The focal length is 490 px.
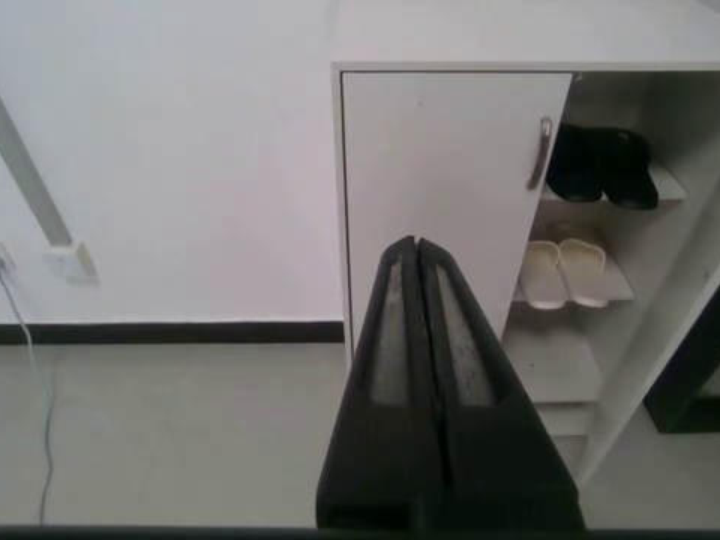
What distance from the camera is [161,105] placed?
902 mm

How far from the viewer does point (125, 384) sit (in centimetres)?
123.6

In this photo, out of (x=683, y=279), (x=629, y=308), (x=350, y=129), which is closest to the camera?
(x=350, y=129)

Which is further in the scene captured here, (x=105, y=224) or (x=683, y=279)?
(x=105, y=224)

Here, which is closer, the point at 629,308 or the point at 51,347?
the point at 629,308

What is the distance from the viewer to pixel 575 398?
1.03 meters

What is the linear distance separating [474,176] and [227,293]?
76.0 cm

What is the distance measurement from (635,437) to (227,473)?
3.088 feet

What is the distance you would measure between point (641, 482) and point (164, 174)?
3.981 feet

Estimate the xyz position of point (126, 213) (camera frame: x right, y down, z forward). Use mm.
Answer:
(-492, -119, 1055)

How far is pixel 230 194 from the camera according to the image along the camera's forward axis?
1020mm

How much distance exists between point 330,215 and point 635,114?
0.62 meters

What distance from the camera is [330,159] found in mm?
936

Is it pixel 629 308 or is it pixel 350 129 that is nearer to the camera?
pixel 350 129

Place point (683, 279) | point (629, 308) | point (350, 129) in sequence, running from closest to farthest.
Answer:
point (350, 129) → point (683, 279) → point (629, 308)

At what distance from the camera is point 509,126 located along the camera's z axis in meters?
0.60

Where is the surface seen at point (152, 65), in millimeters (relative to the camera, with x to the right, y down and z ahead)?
(-355, -351, 857)

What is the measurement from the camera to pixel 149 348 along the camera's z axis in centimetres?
130.5

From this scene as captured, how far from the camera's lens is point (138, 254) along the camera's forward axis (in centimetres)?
113.1

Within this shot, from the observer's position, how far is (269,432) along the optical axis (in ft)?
3.75

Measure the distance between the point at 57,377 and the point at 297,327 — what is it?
0.61m

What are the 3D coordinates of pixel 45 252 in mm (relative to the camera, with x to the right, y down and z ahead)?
(-684, -37, 1092)

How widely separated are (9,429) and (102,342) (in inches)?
10.74
